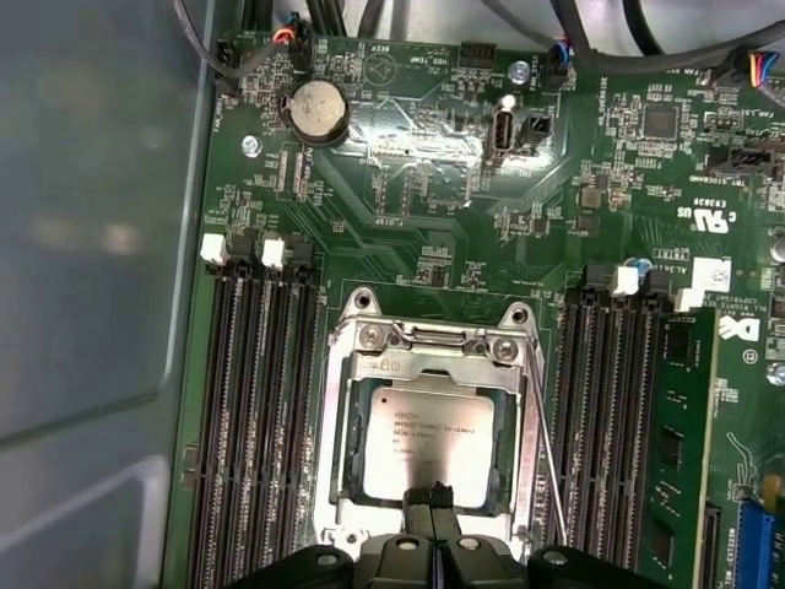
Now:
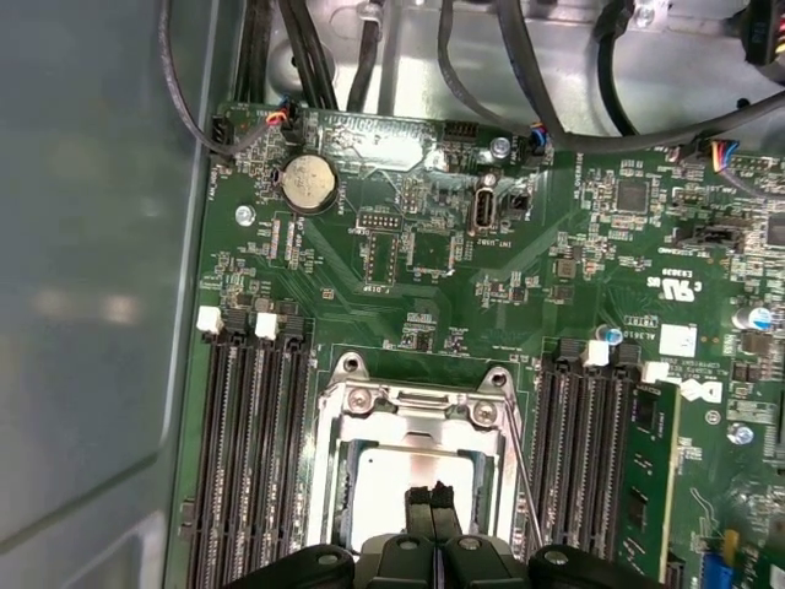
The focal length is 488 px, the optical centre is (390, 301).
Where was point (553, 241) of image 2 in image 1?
[576, 169]
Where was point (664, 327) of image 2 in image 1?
[696, 260]
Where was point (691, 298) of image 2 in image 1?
[725, 230]
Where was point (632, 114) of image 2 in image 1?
[659, 37]
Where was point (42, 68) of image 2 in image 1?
out of view
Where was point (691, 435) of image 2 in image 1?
[726, 375]
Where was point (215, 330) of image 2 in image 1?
[219, 260]
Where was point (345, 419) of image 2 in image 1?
[356, 357]
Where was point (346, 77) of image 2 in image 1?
[357, 9]
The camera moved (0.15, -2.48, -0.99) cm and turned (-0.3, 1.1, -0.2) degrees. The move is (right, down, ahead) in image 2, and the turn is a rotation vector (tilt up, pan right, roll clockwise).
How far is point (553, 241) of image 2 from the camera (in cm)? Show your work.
Match in image 1: (576, 169)
Lens distortion: small
Without the rotation = (576, 169) rotated by (0.3, -1.1, 0.2) degrees = (566, 168)
Disparity in y = 168 - 241 = -73 px
Pixels from centre = 168 - 301 = -133 px
Depth = (focal length · move down - pixels from centre · move ahead) / disparity = (488 · (-2.48) - (-133) · (-0.99)) / (-73) = (-1210.24 - 131.67) / (-73) = -1341.91 / (-73) = 18.4 cm
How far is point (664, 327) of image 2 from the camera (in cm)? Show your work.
Match in image 1: (696, 260)
Lens distortion: small
Without the rotation = (696, 260) rotated by (0.3, -1.1, 0.2) degrees = (683, 259)
Disparity in y = 259 - 327 = -68 px
Pixels from centre = 259 - 301 = -42 px
Depth = (focal length · move down - pixels from centre · move ahead) / disparity = (488 · (-2.48) - (-42) · (-0.99)) / (-68) = (-1210.24 - 41.58) / (-68) = -1251.82 / (-68) = 18.4 cm
